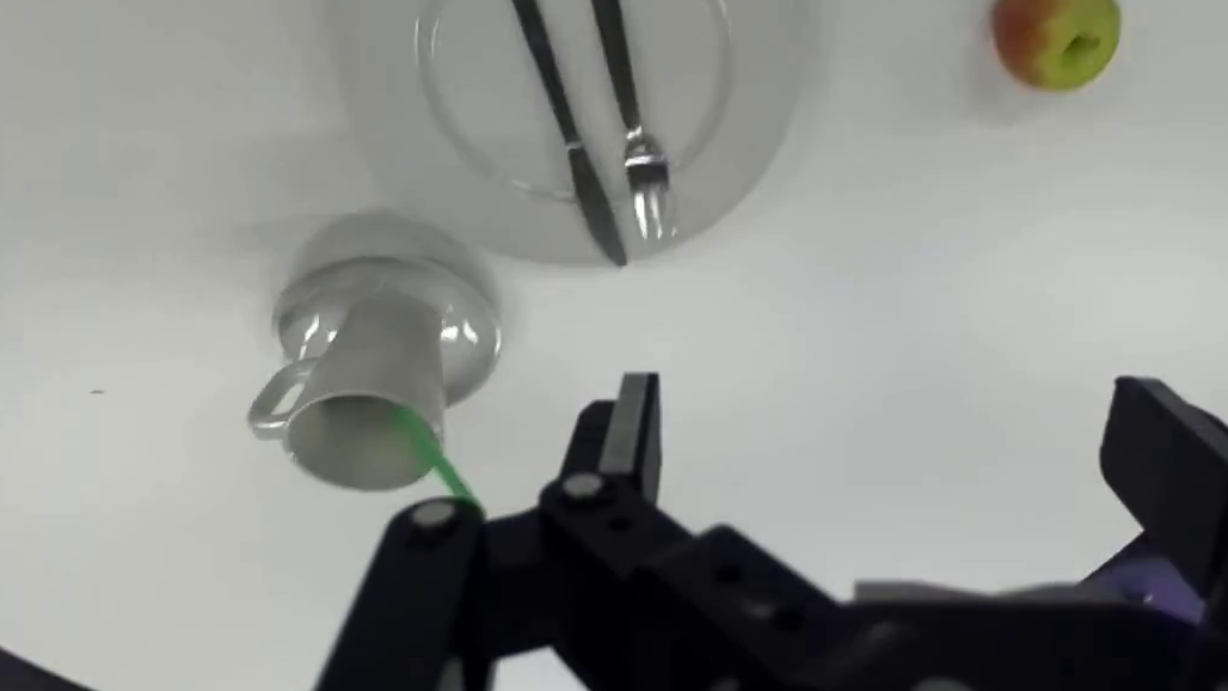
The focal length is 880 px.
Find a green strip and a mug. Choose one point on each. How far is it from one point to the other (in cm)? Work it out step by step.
Green strip: pixel (440, 466), depth ≈ 50.0 cm
Mug: pixel (376, 371), depth ≈ 50.0 cm
Difference in the image plane ≈ 6.5 cm
Depth difference = 50.0 - 50.0 = 0.0 cm
Straight-line distance = √(difference in the image plane² + depth difference²) = √(6.5² + 0.0²) = 6.5 cm
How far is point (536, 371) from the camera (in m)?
0.630
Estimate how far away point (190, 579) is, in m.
0.695
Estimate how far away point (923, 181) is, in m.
0.605
